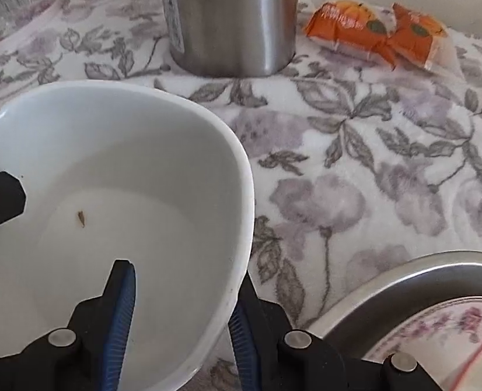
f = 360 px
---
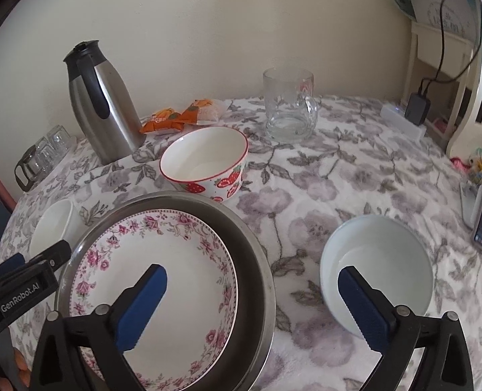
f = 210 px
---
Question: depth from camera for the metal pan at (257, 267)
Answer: 5.7 in

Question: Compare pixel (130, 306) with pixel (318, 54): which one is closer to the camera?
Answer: pixel (130, 306)

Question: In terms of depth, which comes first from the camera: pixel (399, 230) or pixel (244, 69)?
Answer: pixel (399, 230)

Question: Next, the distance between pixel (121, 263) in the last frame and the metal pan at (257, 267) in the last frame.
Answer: 6.1 in

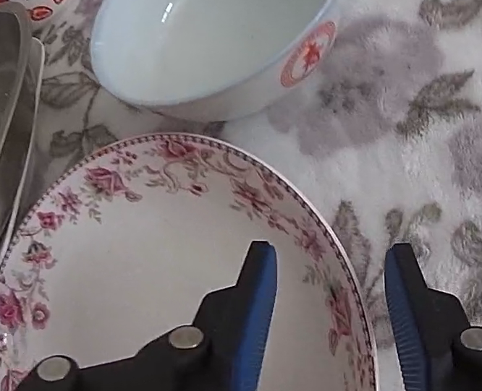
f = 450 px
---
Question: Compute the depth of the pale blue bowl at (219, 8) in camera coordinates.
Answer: 7.7 in

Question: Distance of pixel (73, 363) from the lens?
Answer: 3.1 in

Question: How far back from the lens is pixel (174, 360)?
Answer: 3.1 in

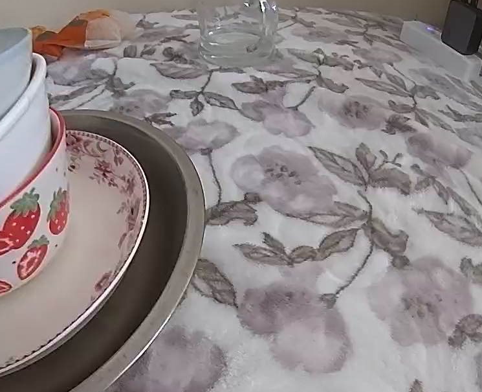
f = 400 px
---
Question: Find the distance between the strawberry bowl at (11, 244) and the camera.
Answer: 5.7 in

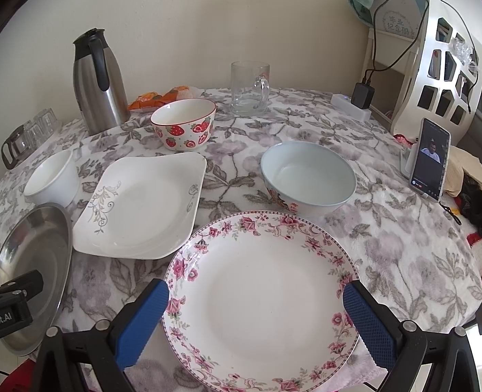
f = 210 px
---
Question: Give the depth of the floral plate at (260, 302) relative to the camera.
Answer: 6.9 in

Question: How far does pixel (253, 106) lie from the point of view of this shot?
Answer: 16.5 in

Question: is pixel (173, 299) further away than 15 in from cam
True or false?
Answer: false

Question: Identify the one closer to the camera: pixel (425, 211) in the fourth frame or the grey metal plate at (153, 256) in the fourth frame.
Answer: the grey metal plate at (153, 256) in the fourth frame

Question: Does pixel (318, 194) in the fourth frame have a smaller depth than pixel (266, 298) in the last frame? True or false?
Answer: false

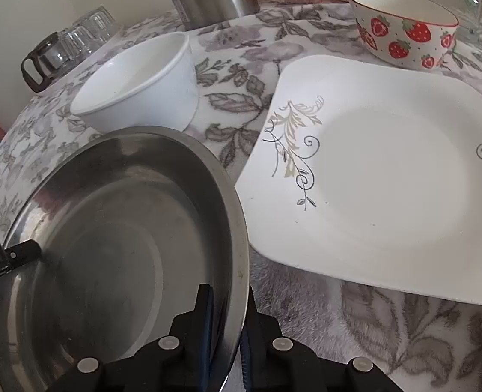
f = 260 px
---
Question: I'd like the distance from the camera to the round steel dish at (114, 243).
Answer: 6.5 in

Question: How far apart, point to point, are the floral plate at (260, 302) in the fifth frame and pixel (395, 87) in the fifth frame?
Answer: 34.1 in

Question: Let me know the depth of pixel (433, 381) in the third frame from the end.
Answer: 7.2 in

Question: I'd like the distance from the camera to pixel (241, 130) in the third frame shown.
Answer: 7.4 in

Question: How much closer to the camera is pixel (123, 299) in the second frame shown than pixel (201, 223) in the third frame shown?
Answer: 4.4 in

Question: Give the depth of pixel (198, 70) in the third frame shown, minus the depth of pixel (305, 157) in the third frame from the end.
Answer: -4.4 in

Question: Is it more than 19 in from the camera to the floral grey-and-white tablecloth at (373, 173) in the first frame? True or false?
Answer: false

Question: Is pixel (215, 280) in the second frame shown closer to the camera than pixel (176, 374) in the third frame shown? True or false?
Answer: false

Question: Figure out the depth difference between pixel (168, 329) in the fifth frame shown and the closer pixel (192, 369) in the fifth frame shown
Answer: 0.8 in

